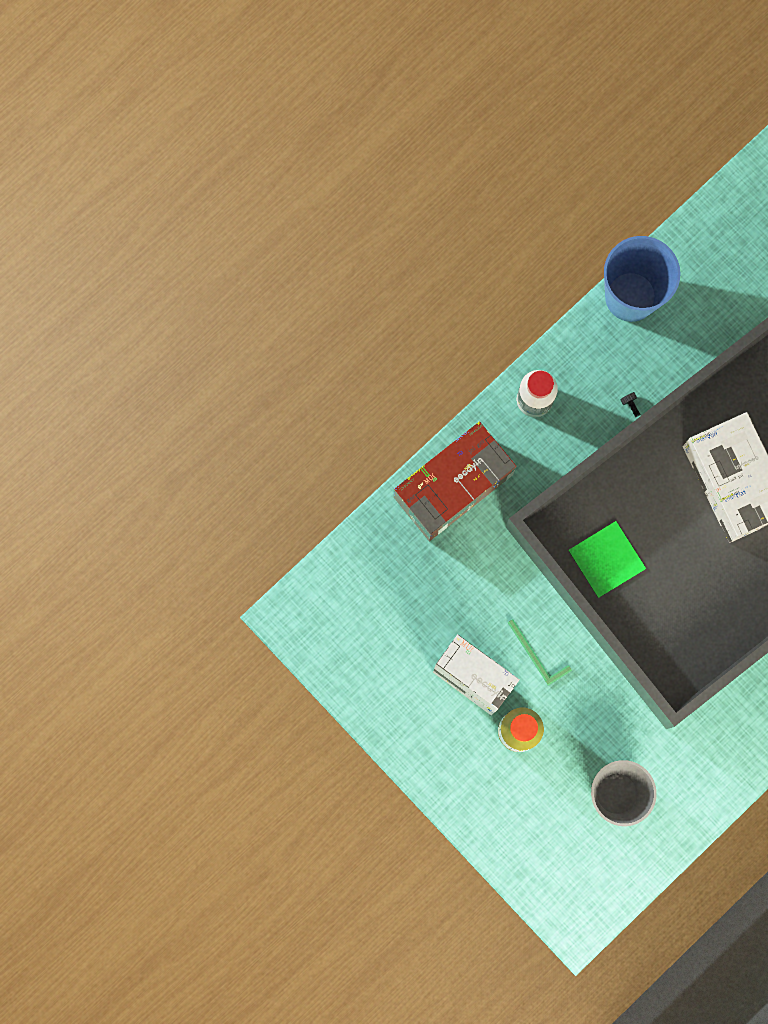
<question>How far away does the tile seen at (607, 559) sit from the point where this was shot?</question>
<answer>8.3 feet.</answer>
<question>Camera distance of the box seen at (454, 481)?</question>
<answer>8.1 feet.</answer>
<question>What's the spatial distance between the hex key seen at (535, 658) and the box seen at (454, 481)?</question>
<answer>0.8 feet.</answer>
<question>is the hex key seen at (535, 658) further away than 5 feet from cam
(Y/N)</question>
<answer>Y.</answer>
